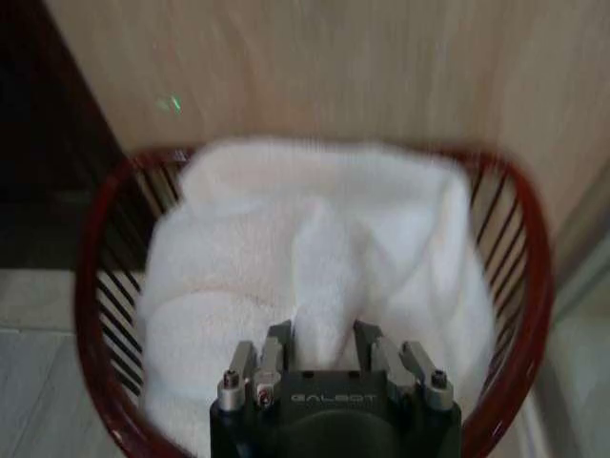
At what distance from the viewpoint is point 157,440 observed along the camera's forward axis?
19.9 centimetres

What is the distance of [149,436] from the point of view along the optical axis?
0.200 metres

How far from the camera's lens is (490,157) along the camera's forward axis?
0.288 metres
